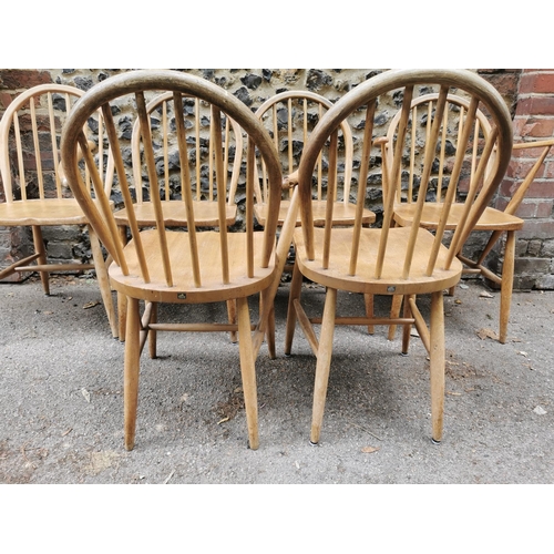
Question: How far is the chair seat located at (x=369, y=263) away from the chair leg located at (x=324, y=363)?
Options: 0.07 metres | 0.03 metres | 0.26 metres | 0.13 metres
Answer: 0.26 metres

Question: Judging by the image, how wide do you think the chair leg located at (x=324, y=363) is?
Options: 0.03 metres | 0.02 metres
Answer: 0.03 metres

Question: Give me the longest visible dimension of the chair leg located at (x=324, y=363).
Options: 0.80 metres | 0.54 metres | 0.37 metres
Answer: 0.37 metres

